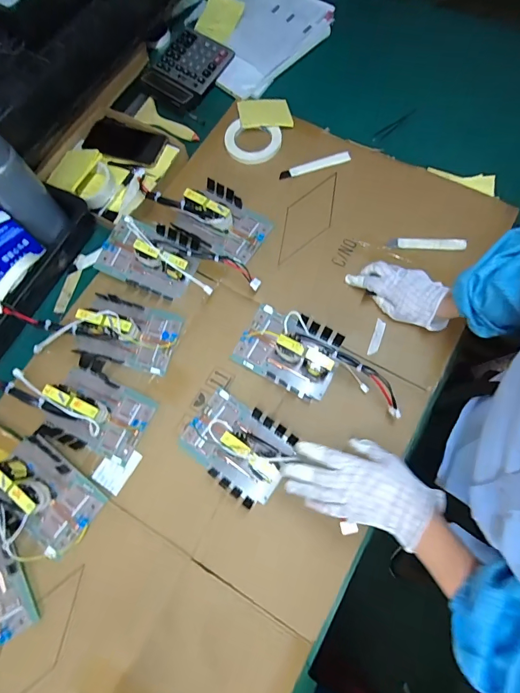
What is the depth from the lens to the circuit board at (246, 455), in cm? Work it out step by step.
Edges: (190, 419), (280, 481)
Actual span across the line of sight ≈ 16.3 cm
Span in the image = √((280 - 190)² + (481 - 419)²) = 109 px
Focal length ≈ 380 px
Depth = focal length · actual span / span in the image = 380 · 16.3 / 109 = 56.8 cm
